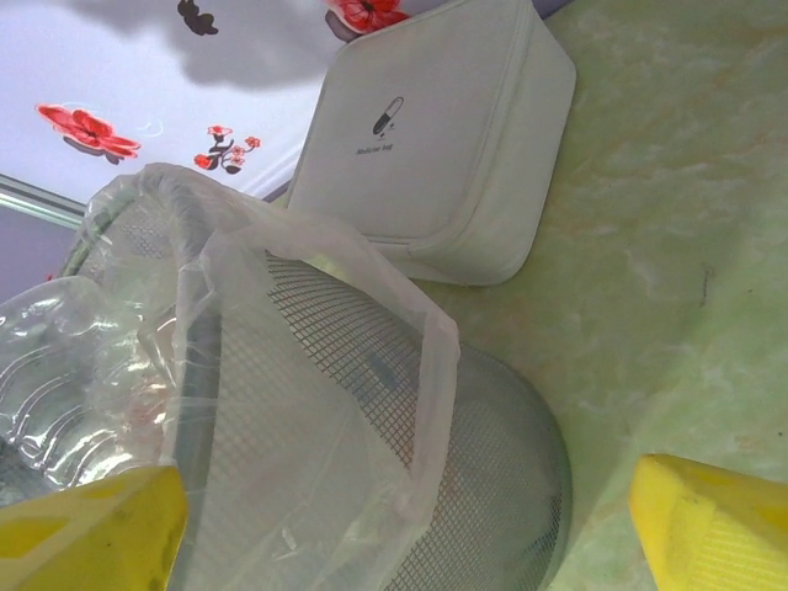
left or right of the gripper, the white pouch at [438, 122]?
right
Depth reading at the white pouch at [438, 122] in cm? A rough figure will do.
38 cm
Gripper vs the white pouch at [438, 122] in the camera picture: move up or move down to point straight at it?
up
